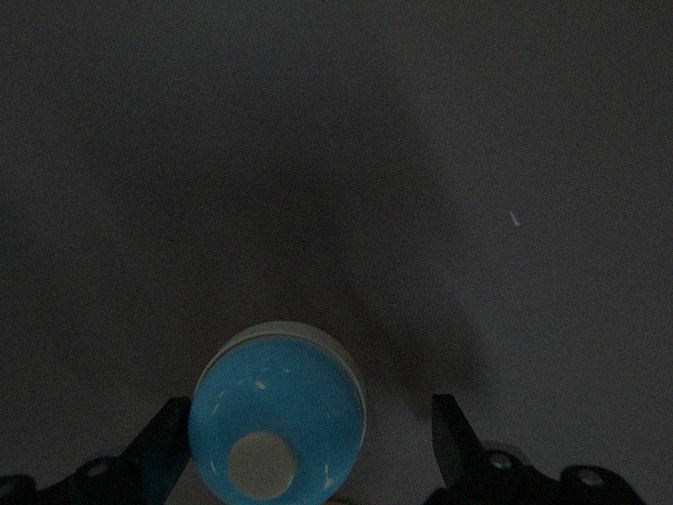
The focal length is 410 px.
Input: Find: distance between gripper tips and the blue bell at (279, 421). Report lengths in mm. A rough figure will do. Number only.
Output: 49
